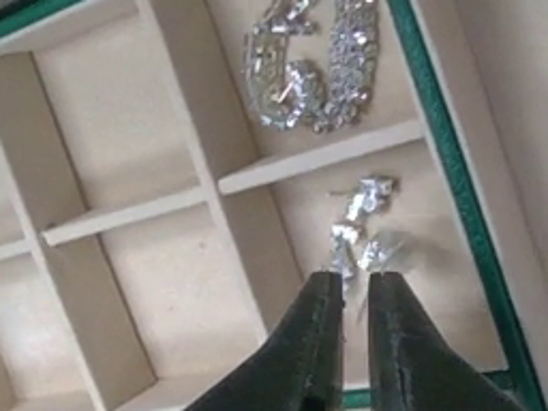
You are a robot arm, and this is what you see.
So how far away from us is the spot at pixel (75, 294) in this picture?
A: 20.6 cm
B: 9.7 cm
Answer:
A
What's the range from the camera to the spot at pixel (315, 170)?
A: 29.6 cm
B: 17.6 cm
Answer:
B
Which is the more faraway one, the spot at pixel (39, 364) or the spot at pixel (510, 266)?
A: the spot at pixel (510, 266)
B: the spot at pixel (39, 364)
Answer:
B
